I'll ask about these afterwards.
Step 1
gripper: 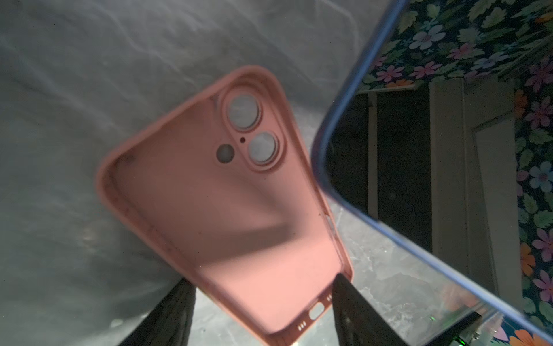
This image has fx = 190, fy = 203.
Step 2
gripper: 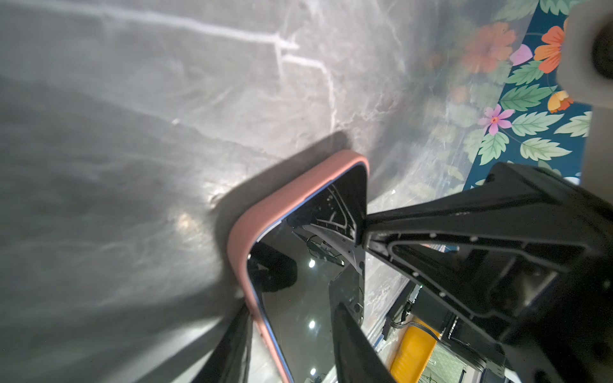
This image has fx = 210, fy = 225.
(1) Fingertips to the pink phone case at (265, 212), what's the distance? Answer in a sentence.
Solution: Distance from the claw tips to the pink phone case at (265, 212) is estimated at 5.0 cm.
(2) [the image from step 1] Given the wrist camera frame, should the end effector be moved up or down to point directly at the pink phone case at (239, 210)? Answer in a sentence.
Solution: In the wrist camera image, pointing straight at the pink phone case at (239, 210) requires the gripper to move up.
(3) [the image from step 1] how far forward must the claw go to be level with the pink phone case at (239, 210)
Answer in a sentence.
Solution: Ignoring sideways offset, the pink phone case at (239, 210) is ahead of the fingertips along the approach axis by 1.6 cm.
